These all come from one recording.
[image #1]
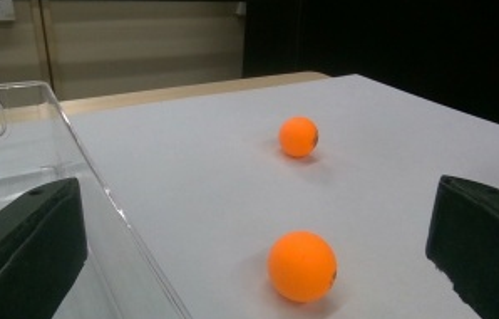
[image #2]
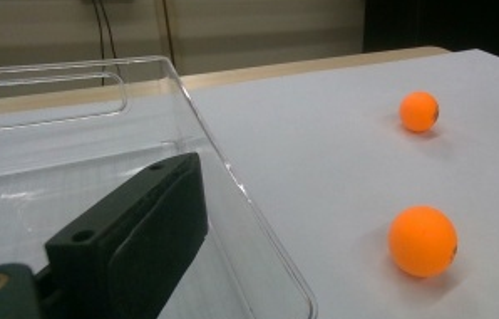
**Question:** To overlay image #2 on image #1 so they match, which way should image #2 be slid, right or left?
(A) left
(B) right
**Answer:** A

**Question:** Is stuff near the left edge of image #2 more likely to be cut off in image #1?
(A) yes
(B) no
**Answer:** A

